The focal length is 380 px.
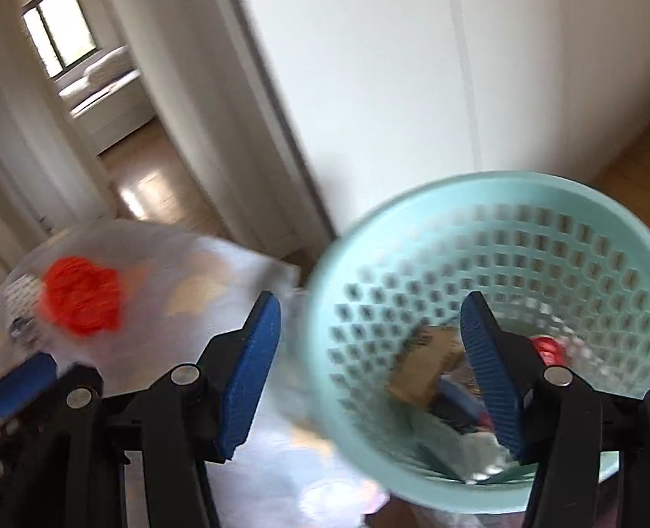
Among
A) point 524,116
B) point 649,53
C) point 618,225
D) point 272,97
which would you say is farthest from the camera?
point 649,53

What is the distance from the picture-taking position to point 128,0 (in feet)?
2.361

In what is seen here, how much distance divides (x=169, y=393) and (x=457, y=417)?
0.303m

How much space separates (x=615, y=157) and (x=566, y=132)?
0.504 metres

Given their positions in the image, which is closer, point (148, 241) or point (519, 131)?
point (148, 241)

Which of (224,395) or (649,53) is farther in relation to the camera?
(649,53)

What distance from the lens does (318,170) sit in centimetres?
57.2

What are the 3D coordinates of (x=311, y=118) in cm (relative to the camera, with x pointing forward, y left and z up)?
(51.8, 2.2, 20.6)

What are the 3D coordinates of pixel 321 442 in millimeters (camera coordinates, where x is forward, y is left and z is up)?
(265, 6, -134)

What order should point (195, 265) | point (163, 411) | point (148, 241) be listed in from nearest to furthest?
point (163, 411) → point (195, 265) → point (148, 241)

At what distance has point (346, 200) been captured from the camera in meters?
0.635

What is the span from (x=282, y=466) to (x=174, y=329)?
132 mm

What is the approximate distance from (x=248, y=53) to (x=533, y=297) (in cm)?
47.1

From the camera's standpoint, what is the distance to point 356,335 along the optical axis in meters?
0.316

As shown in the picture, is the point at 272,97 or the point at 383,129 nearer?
the point at 272,97

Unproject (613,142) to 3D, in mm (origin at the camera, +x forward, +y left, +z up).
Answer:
(1035, -1029, 408)

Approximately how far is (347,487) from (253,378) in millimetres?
230

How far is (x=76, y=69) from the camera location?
3641mm

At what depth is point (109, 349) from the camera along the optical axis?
0.293 meters

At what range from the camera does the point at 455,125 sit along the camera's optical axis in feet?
2.183

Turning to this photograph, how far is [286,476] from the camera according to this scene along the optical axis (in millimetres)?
235

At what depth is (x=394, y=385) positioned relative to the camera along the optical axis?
360mm

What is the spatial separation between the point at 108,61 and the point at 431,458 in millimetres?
4860
